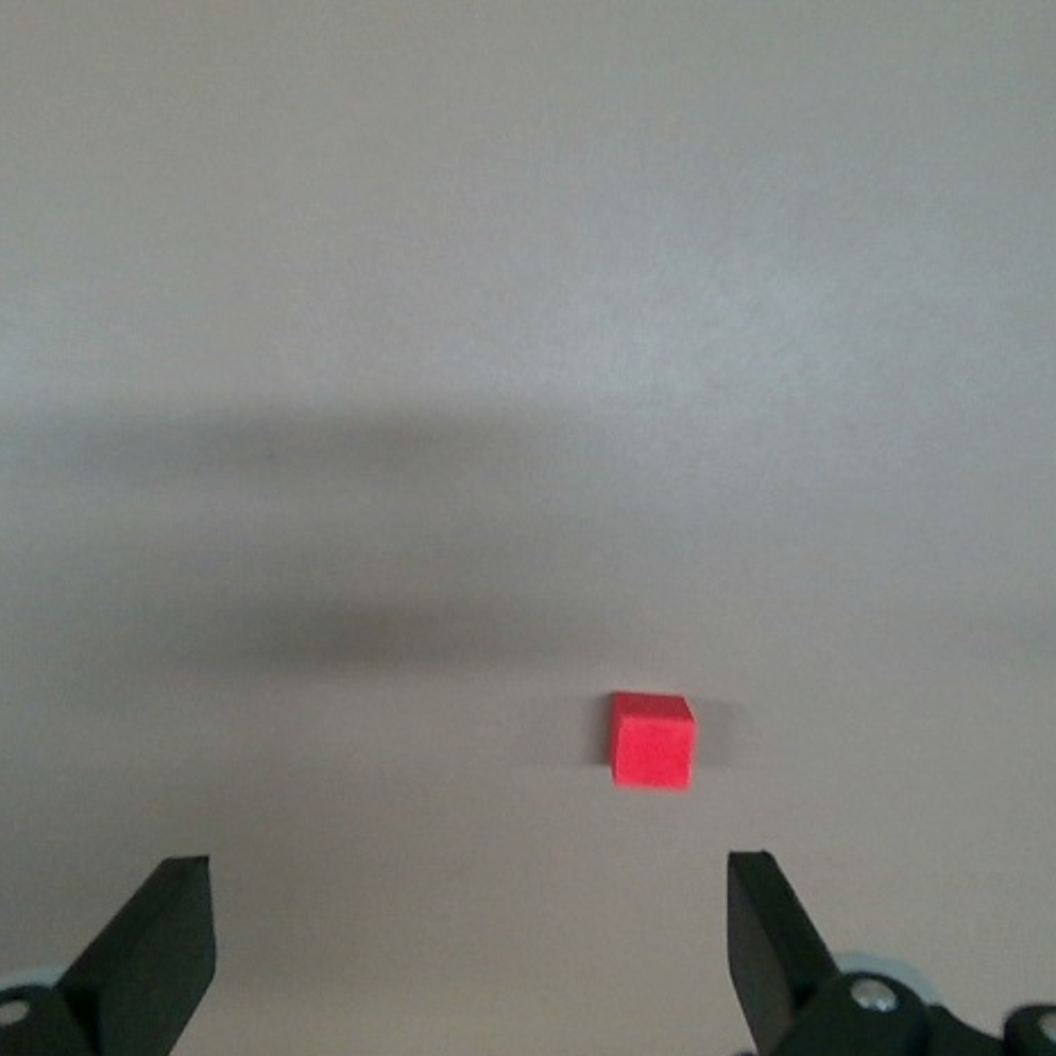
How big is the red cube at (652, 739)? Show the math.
Actual size ≈ 4.4 cm
Edge pixels: (650, 786), (655, 693)
Size in pixels = √((655 − 650)² + (786 − 693)²) = 93 px
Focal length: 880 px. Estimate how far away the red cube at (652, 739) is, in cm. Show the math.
Depth = focal length × actual size ÷ size in pixels = 880 × 4.4 ÷ 93 = 41.6 cm
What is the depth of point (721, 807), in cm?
44.7
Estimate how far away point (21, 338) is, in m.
0.407
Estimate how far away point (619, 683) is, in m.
0.435
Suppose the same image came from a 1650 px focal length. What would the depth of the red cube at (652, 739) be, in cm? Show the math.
Depth = focal length × actual size ÷ size in pixels = 1650 × 4.4 ÷ 93 = 78.1 cm
